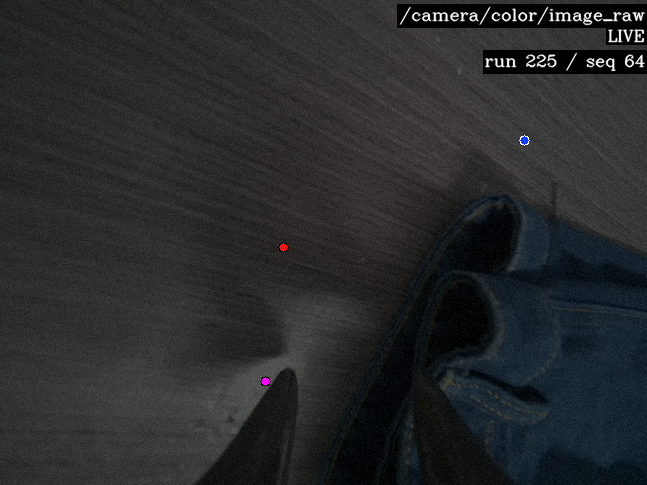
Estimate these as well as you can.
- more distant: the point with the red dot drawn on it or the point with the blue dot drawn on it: The point with the blue dot drawn on it
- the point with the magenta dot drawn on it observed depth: 10.9 centimetres
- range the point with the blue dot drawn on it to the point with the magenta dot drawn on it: 15.3 centimetres
